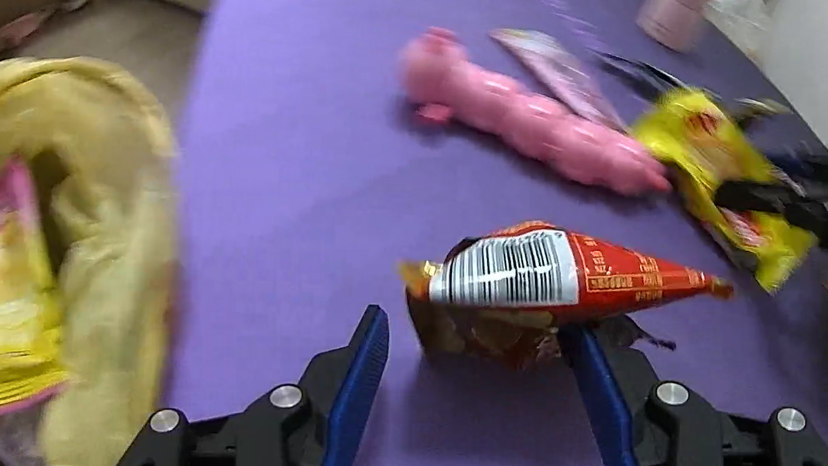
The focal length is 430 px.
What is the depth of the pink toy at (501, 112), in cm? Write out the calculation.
True size: about 13.8 cm
Opposite edges: (402, 54), (640, 194)
Size in the image = sqrt((640 - 402)^2 + (194 - 54)^2) = 276 px
Distance from the camera = focal length * true size / size in the image = 430 * 13.8 / 276 = 21.5 cm
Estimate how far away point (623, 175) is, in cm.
20.0
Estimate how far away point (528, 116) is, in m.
0.199
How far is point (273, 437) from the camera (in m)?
0.062
